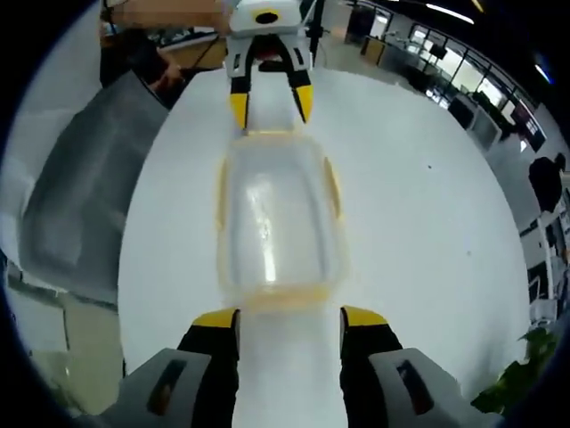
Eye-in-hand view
From the container near (x=276, y=218), how far is the point at (x=303, y=349)? Answer in a sentence.
Going straight from the container near (x=276, y=218) to the point at (x=303, y=349) covers 164 millimeters.
From the point at (x=254, y=108), how far is the point at (x=443, y=222)? Answer in a sentence.
Going straight from the point at (x=254, y=108) to the point at (x=443, y=222) covers 446 millimeters.
From the point at (x=358, y=193), how far is the point at (x=273, y=86)? Answer in a sentence.
Going straight from the point at (x=358, y=193) to the point at (x=273, y=86) covers 374 millimeters.
From the point at (x=362, y=220), how far is the point at (x=428, y=319)? Answer in a sentence.
Going straight from the point at (x=362, y=220) to the point at (x=428, y=319) covers 190 millimeters.
Camera distance of the point at (x=303, y=349)? Answer in a sentence.
Measured from the camera, the point at (x=303, y=349) is 174 millimeters away.
Which is farther away in this picture, the point at (x=273, y=86) or the container near (x=276, y=218)? Answer in a sentence.
Comparing how far the point at (x=273, y=86) and the container near (x=276, y=218) are from the camera, the farther is the point at (x=273, y=86).
I'd like the distance from the camera to the point at (x=254, y=108). Answer in a sentence.
From the viewpoint of this photo, the point at (x=254, y=108) is 349 millimeters away.
I wonder if the point at (x=443, y=222) is further away from the camera than the point at (x=428, y=319).
yes
